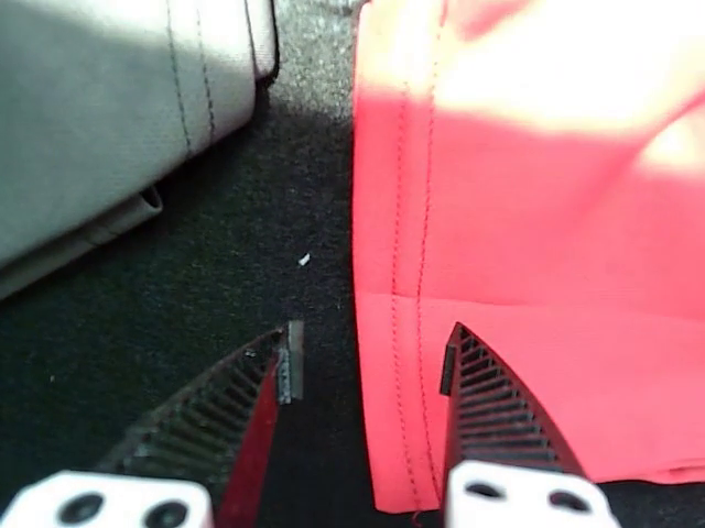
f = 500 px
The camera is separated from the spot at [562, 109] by thirteen centimetres.
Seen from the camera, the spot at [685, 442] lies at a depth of sixteen centimetres.
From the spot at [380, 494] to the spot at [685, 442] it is ten centimetres.
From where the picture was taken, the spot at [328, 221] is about fourteen centimetres away.
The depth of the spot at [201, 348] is fifteen centimetres.
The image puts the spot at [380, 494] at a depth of sixteen centimetres.
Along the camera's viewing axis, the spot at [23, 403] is sixteen centimetres out.
